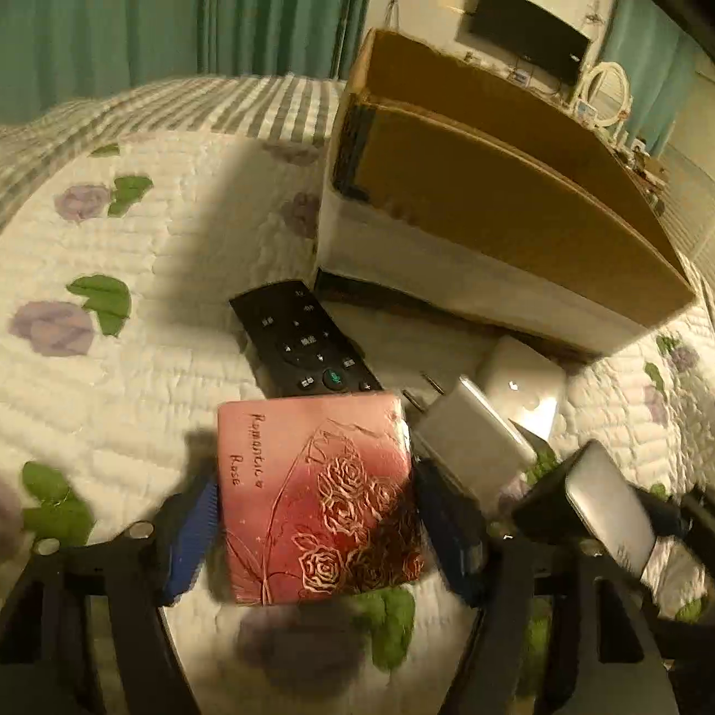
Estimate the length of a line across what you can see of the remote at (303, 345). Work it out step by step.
Physical size ≈ 3.6 cm
Edges: (265, 366), (337, 327)
Size in the image = √((337 − 265)² + (366 − 327)²) = 82 px
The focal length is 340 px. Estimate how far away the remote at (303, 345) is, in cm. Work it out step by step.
Depth = focal length × physical size / size in the image = 340 × 3.6 / 82 = 14.9 cm
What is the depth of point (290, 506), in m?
0.099
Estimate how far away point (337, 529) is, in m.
0.098
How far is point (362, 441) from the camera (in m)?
0.109
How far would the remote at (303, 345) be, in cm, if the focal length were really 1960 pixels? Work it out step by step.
Depth = focal length × physical size / size in the image = 1960 × 3.6 / 82 = 86.0 cm
